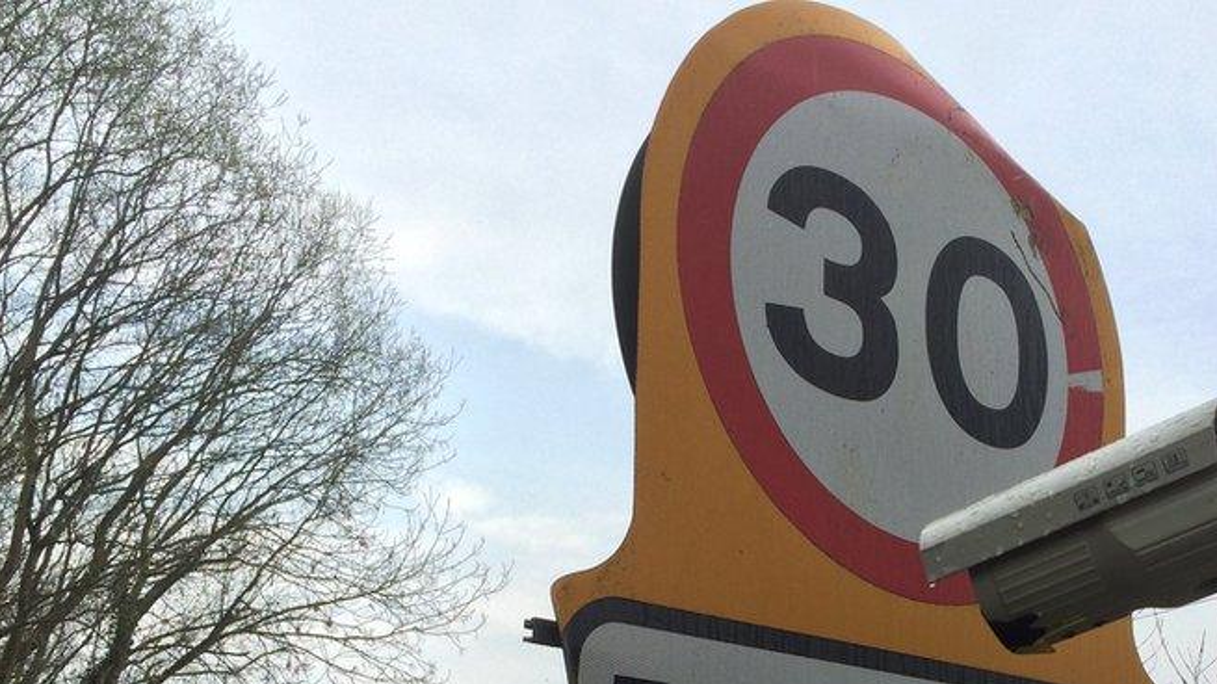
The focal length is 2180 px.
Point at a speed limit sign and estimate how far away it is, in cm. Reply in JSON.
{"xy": [877, 303], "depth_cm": 224.9}
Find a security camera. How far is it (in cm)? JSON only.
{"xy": [1177, 526], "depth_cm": 186.6}
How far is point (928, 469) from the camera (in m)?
2.251
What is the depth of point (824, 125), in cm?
227.9
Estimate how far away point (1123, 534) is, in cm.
188.9
